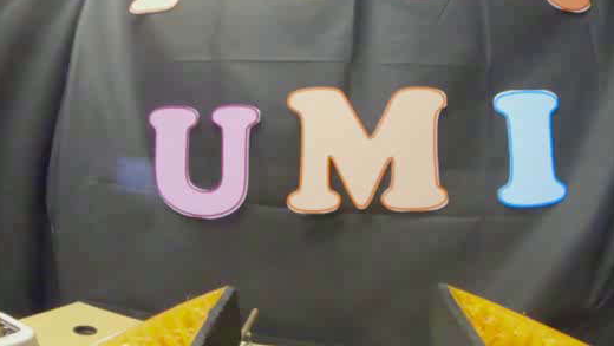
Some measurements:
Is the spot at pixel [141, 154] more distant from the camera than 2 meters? no
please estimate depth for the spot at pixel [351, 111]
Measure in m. 0.863
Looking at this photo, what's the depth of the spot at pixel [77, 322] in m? 0.724
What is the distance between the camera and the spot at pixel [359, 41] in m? 0.875
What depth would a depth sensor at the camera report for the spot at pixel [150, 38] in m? 0.992
